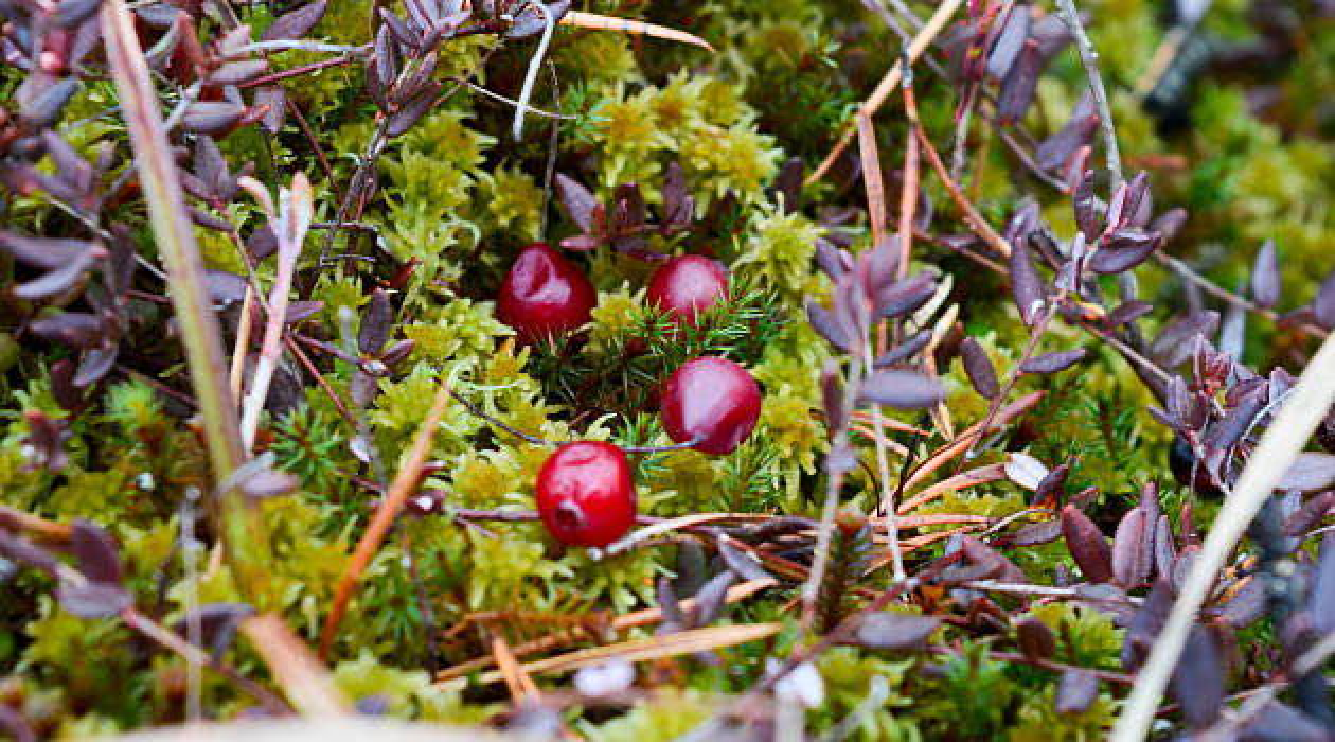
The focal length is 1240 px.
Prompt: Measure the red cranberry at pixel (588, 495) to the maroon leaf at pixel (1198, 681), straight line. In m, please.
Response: The distance is about 0.070 meters.

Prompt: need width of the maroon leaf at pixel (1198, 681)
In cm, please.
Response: About 0.5 centimeters, judging by the image.

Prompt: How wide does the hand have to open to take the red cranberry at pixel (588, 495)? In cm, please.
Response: Approximately 1.2 centimeters.

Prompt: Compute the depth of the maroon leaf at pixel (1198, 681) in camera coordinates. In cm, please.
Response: 12.9 centimeters from the camera.

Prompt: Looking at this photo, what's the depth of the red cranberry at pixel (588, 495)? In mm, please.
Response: It's roughly 147 millimeters from the lens.

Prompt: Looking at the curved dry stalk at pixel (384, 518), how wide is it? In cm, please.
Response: About 0.2 centimeters, judging by the image.

